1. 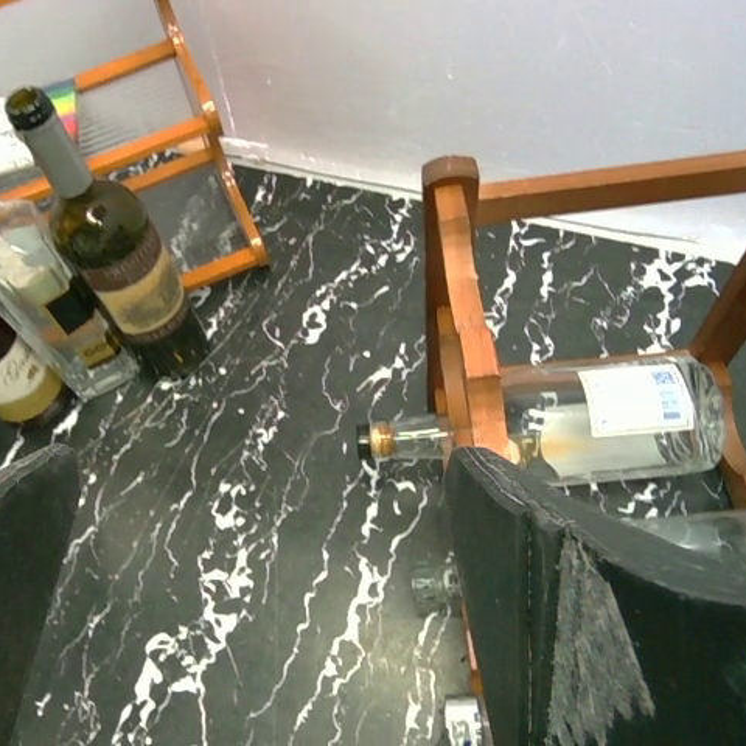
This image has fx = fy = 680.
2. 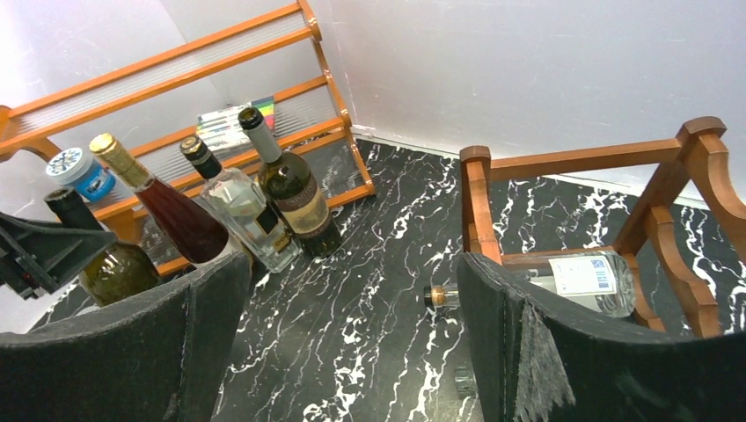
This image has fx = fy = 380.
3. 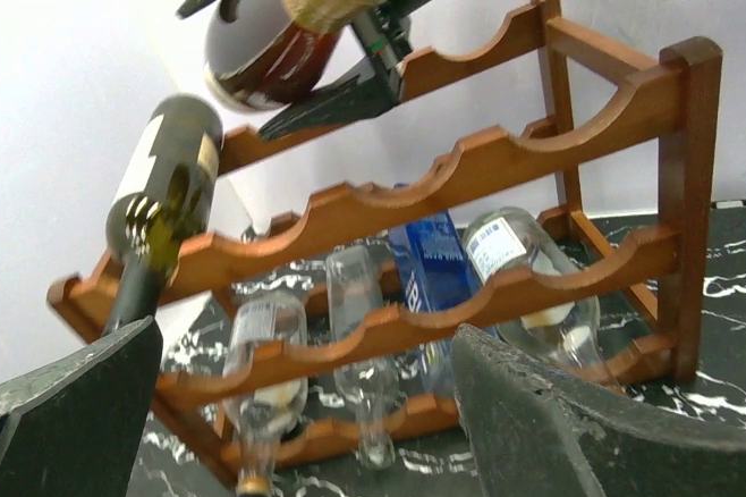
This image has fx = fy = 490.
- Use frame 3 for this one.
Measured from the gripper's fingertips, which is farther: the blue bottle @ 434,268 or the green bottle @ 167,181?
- the blue bottle
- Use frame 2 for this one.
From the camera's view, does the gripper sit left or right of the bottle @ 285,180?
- right
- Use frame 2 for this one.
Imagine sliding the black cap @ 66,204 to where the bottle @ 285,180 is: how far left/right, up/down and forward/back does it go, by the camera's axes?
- right by 0.204 m / up by 0.036 m / forward by 0.116 m
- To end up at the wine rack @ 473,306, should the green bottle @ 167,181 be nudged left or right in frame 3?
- right
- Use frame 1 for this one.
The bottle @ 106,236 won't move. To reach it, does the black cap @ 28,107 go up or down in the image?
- down
